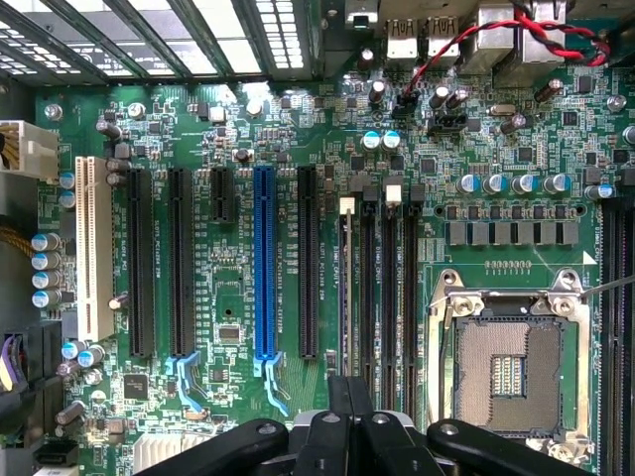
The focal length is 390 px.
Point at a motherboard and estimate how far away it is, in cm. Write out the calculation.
Position in the image: (256, 240)
Edges: (37, 273), (609, 268)
Size in pixels = sqrt((609 - 37)**2 + (273 - 268)**2) = 572 px
Physical size ~ 27.4 cm
Depth = focal length * physical size / size in pixels = 390 * 27.4 / 572 = 18.7 cm
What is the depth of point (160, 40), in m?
0.151
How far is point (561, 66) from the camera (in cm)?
18.3
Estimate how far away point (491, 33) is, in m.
0.157
